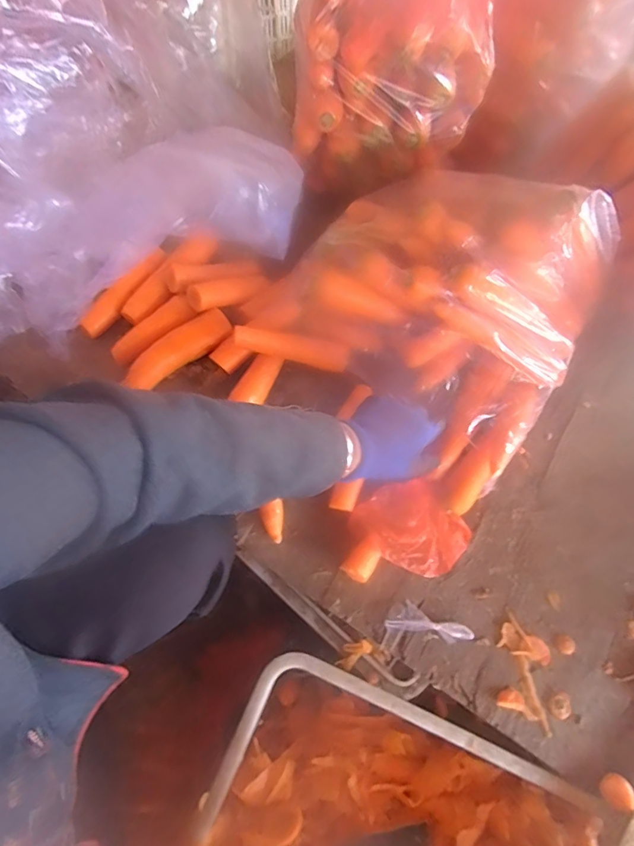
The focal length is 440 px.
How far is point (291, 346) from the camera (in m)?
0.560
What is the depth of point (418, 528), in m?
0.508
